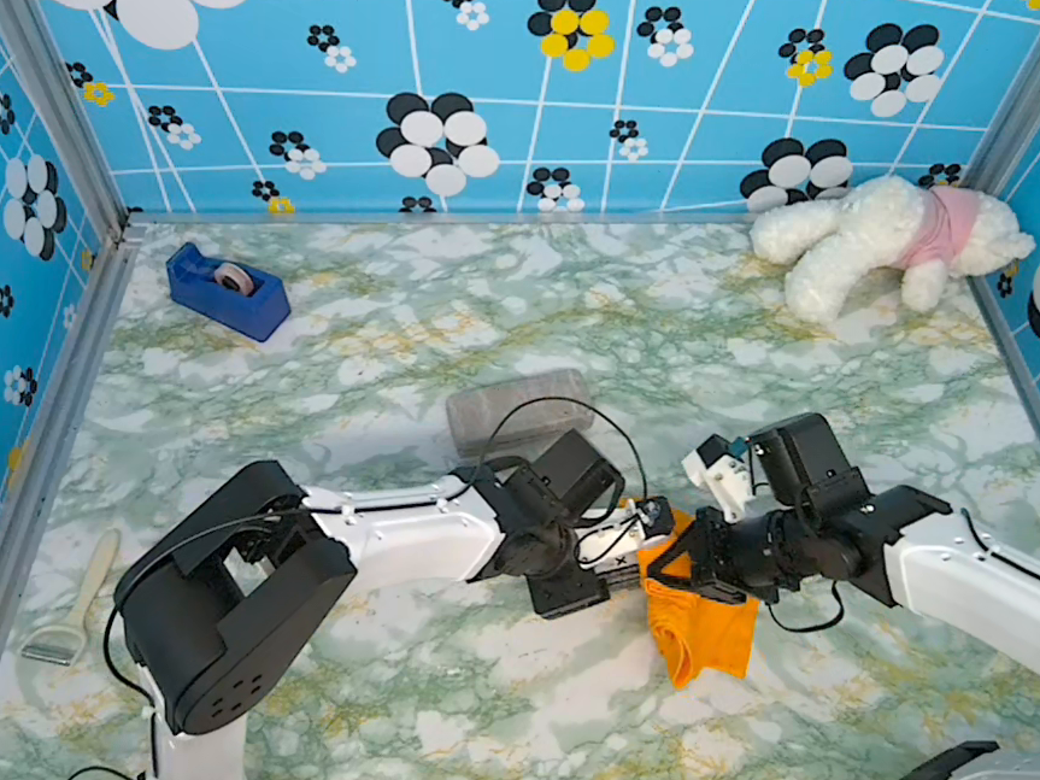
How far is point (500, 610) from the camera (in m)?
0.888
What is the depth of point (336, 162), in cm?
119.2
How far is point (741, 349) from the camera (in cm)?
109.2
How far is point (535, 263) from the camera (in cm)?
118.7
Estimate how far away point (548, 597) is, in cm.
80.9
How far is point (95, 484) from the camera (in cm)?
97.8
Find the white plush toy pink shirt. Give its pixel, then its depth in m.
(928, 233), 1.076 m
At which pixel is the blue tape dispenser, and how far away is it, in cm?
(250, 303), 106.4 cm
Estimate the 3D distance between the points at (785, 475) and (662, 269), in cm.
48.7
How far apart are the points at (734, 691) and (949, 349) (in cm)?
51.9
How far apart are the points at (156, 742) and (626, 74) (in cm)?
86.4
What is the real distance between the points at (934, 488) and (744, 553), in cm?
34.9
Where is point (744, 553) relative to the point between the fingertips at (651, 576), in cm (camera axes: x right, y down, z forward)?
6.2, -4.8, -9.0
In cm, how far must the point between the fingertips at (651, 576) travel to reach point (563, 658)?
11.9
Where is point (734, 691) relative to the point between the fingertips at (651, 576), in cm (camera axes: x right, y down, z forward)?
7.9, 10.8, -0.1
